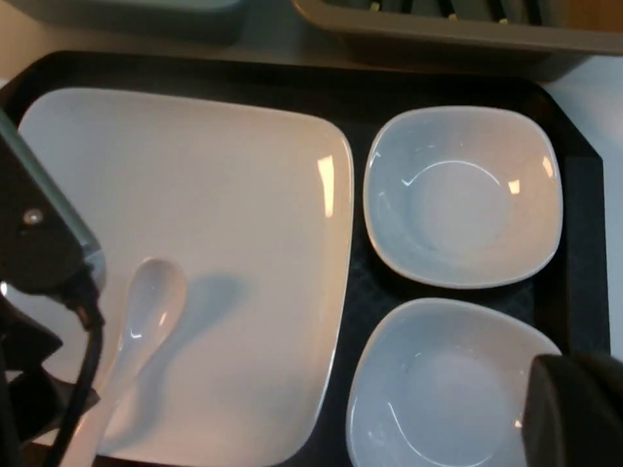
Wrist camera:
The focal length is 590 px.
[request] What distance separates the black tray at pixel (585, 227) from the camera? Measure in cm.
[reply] Its depth is about 36.2 centimetres.
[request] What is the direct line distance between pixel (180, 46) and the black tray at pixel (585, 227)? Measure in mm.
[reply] ~316 millimetres
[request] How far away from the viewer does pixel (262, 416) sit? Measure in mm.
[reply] Estimated at 371 millimetres.
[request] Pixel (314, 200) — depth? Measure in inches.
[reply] It's about 16.0 inches away.
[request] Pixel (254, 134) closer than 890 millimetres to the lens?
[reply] Yes.
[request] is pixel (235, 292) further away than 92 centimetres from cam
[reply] No.
